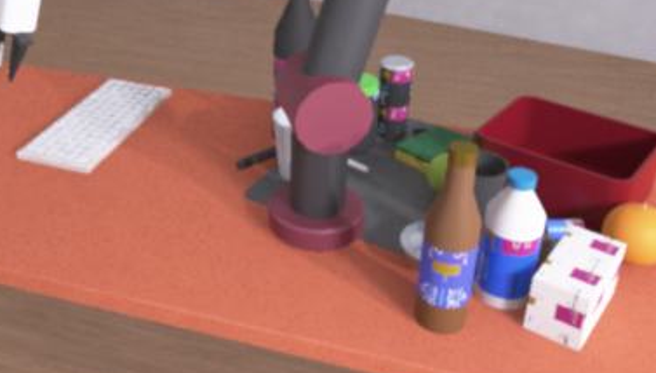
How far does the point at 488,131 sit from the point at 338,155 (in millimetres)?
302

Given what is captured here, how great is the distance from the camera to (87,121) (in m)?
1.321

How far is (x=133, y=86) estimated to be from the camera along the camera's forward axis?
4.736ft

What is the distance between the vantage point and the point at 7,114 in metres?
1.363

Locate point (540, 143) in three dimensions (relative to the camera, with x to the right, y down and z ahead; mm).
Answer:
(337, -71, 1340)

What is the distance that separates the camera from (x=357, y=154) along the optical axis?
1302 millimetres

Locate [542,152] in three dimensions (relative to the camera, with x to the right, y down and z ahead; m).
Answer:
(0.338, -0.057, 1.334)

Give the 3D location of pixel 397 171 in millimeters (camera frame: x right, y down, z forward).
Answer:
(105, -25, 1266)

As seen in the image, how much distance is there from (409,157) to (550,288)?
388 millimetres

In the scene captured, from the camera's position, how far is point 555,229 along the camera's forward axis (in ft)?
3.681

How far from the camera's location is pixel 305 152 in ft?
3.388

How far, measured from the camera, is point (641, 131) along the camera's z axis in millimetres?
1238

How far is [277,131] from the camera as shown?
3.887 feet

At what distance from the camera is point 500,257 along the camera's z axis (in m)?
0.974
